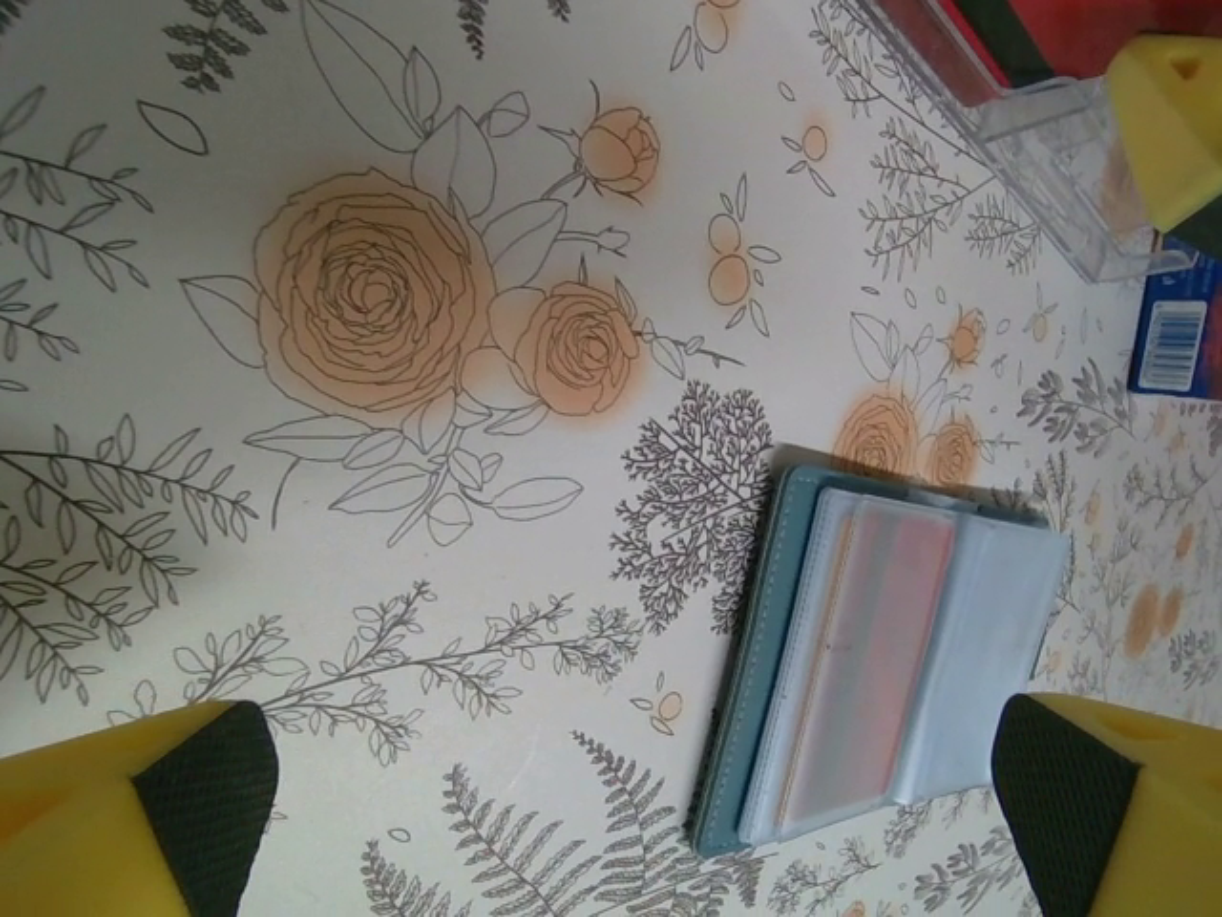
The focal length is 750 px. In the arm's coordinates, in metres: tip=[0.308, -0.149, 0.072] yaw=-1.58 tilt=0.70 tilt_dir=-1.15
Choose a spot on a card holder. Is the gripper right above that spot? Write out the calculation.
Card holder: at (1003, 631)
Where the gripper would land: (440, 602)
Gap right in the picture ≈ 0.193 m
Gap up in the picture ≈ -0.054 m
Picture right, in the arm's axes = (cos(yaw), sin(yaw)) = (cos(-1.58), sin(-1.58)) = (-0.009, -1.000)
Picture up, in the arm's axes = (-sin(yaw), cos(yaw)) = (1.000, -0.009)
Move = gap right · picture right + gap up · picture up = 0.193 · (-0.009, -1.000) + (-0.054) · (1.000, -0.009) = (-0.056, -0.193) m
Target = tip + move = (0.308, -0.149) + (-0.056, -0.193) = (0.252, -0.342) m
Length of the move = √((-0.056)² + (-0.193)²) = 0.201 m
Lined up (within 0.02 m)? 0.201 ≥ 0.02, so no
